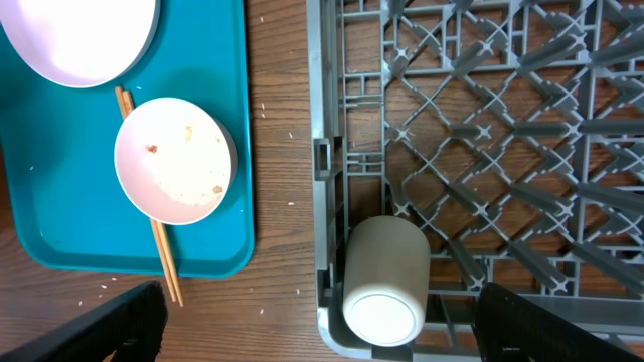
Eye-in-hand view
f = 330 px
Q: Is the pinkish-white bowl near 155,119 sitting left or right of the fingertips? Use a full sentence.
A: To center on the pinkish-white bowl near 155,119, the arm must translate left.
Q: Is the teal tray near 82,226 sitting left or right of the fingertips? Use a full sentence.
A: To center on the teal tray, the arm must translate left.
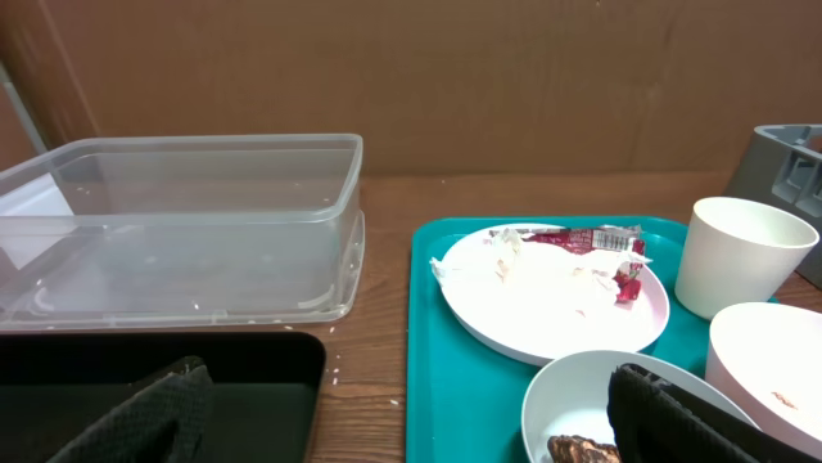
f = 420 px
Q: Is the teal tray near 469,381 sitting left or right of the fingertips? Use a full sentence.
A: To center on the teal tray, the arm must translate right.
